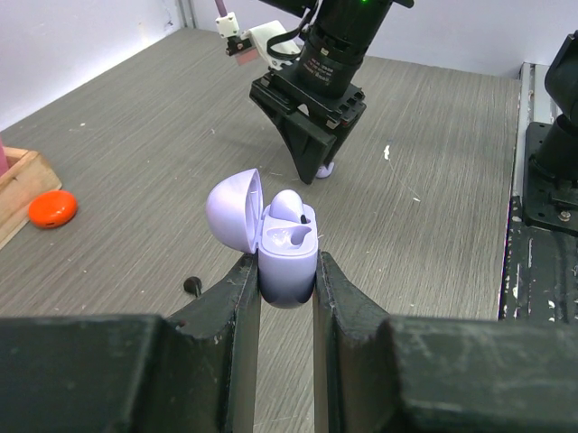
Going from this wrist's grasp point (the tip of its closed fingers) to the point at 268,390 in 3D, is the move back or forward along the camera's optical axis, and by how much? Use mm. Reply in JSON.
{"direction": "forward", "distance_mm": 121}

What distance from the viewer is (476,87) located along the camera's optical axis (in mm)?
576

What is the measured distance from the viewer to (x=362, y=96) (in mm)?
384

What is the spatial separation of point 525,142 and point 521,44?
0.865 feet

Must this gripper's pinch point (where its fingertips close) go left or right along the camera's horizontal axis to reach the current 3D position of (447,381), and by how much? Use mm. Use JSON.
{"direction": "right", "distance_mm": 17}

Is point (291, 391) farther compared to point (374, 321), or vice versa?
point (291, 391)

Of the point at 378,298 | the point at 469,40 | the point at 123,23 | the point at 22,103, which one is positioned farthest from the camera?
the point at 123,23

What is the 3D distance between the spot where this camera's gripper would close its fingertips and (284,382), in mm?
167

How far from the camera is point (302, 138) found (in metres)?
0.369

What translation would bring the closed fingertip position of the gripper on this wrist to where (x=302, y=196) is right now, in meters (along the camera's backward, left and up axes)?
(-0.264, -0.018, 0.042)

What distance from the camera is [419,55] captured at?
0.661 m

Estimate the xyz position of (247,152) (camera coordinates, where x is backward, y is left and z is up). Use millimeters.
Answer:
(-476, 57, 88)

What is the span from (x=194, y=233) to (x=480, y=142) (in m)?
0.389

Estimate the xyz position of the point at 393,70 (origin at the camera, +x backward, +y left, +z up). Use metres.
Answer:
(-0.624, -0.184, 0.261)

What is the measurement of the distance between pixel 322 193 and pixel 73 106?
0.454 metres

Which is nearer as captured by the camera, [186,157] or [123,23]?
[186,157]

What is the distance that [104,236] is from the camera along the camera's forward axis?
0.382 m

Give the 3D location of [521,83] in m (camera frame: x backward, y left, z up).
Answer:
(-0.580, -0.385, 0.223)

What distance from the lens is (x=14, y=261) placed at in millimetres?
363

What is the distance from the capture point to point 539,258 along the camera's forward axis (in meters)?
0.341

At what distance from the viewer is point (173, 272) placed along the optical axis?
0.348 metres

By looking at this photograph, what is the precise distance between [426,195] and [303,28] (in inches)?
8.81

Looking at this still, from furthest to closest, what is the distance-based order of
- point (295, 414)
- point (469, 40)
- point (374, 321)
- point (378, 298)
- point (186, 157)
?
point (469, 40) → point (186, 157) → point (378, 298) → point (295, 414) → point (374, 321)

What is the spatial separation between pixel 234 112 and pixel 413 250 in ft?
1.133

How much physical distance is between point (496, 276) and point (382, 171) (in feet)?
0.572

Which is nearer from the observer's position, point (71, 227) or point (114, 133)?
point (71, 227)

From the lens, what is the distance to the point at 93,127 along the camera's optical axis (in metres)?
0.531
